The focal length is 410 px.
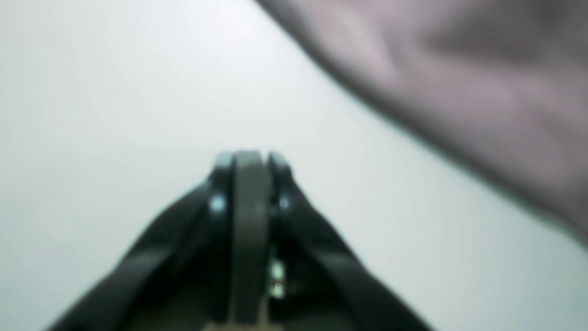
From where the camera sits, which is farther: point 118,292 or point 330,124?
point 330,124

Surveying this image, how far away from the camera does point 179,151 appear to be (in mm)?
119

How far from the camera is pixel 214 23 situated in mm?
120

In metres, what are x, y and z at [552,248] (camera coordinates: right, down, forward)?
(0.069, 0.023, 0.118)

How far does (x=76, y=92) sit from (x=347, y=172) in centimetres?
8.5

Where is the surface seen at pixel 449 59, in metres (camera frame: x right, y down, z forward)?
(0.042, -0.029, 0.122)

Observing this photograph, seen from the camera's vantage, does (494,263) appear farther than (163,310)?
Yes

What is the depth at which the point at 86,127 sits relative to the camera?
0.120 metres

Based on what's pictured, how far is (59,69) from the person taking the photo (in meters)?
0.121

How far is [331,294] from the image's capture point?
0.072 metres

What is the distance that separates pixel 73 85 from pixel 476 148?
11.8 centimetres

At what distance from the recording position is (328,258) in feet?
0.256

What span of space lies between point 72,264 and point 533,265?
0.438ft

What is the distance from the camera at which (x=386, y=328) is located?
0.064m

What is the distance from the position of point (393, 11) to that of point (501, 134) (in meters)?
0.045

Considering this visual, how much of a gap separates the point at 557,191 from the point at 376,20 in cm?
6.7

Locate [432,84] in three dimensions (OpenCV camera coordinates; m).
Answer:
(0.037, -0.022, 0.121)

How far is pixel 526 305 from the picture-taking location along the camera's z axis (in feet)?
0.383

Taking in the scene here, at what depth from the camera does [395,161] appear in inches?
4.68

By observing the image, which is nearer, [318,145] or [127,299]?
[127,299]

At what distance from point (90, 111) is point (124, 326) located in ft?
0.271
